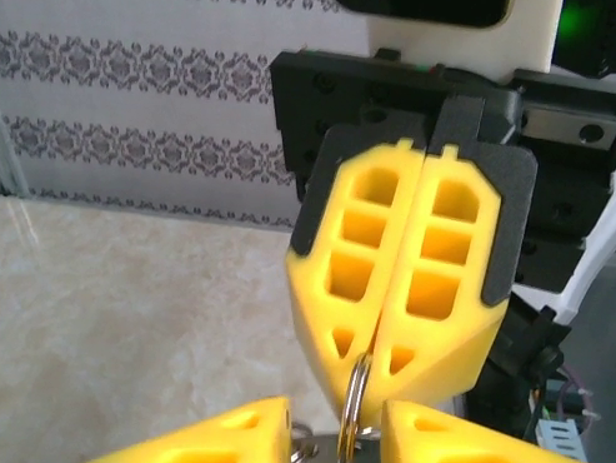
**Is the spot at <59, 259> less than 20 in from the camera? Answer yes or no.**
no

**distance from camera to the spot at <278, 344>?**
Roughly 23.0 in.

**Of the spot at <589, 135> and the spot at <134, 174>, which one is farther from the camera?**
That would be the spot at <134, 174>.

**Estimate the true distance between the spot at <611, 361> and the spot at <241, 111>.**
Straight line: 23.3 in.

